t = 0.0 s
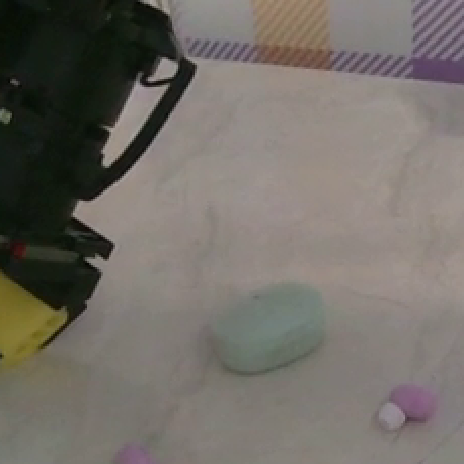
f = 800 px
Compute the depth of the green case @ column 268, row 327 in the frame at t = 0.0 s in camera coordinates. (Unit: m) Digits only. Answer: 0.398
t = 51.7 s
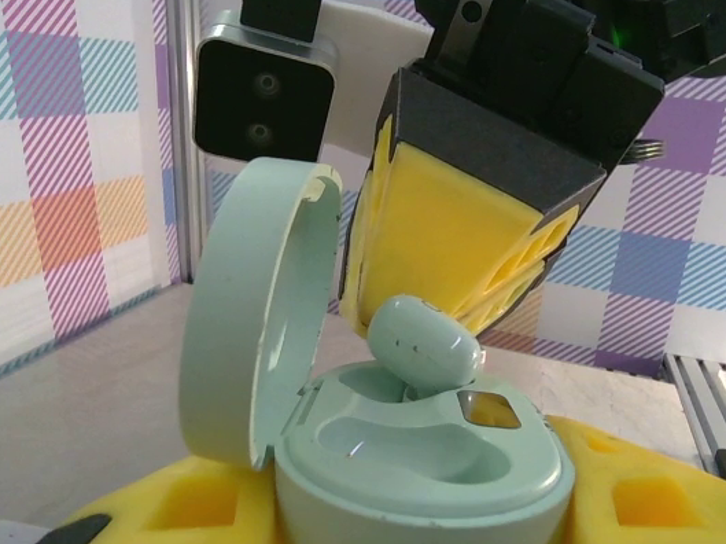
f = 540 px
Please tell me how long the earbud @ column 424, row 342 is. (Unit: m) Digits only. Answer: 0.019
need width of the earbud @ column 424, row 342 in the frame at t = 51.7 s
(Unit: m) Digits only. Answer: 0.013
